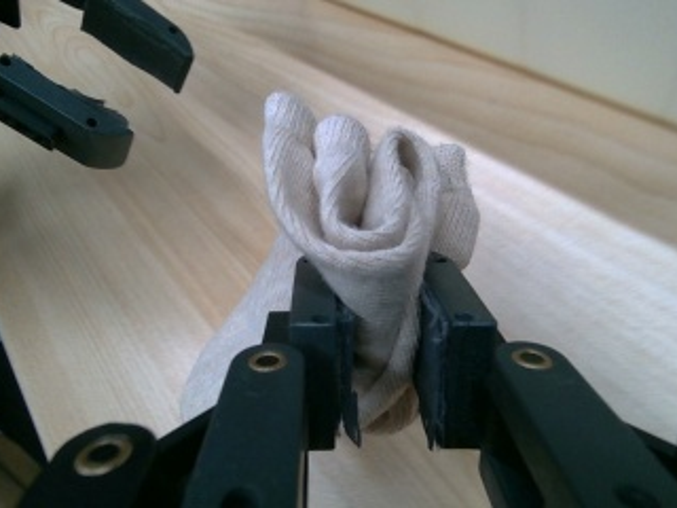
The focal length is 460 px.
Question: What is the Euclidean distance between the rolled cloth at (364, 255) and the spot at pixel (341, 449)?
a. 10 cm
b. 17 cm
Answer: a.

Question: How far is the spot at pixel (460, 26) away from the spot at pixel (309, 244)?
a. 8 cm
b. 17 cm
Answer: b.

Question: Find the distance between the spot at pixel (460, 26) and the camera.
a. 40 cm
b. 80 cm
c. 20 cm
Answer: c.

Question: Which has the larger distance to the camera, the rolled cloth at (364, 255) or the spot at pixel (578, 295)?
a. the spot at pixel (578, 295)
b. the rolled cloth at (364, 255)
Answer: a.

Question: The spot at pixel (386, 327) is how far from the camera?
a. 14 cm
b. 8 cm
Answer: b.

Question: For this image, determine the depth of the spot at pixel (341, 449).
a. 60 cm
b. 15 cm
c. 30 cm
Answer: b.

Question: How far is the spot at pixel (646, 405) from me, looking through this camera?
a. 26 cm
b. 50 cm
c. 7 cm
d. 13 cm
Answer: d.

